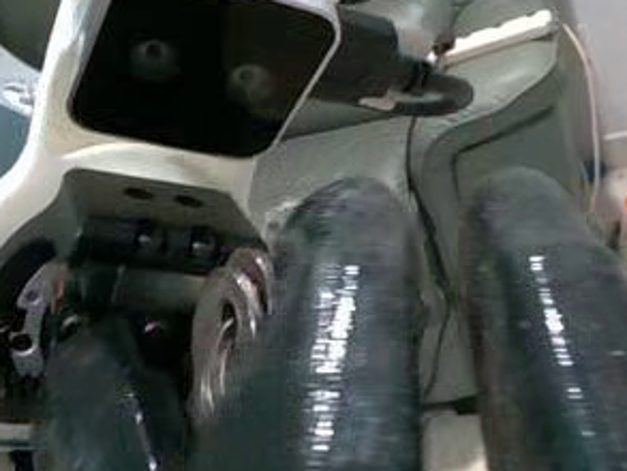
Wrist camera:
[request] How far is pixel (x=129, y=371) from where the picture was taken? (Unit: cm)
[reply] 13.7 centimeters
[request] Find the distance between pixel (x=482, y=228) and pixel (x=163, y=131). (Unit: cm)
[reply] 9.9 centimeters
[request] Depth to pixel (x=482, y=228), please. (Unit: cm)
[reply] 8.7 centimeters
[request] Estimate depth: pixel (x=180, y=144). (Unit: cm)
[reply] 17.5 centimeters
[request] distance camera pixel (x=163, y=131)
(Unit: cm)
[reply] 17.2 centimeters
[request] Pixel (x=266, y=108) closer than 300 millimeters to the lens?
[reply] yes
